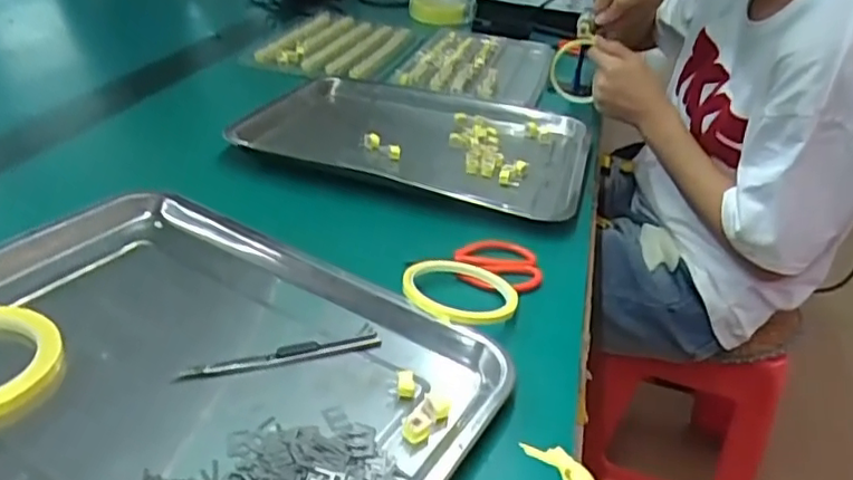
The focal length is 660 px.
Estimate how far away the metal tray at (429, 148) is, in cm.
79.3
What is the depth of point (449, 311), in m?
0.52
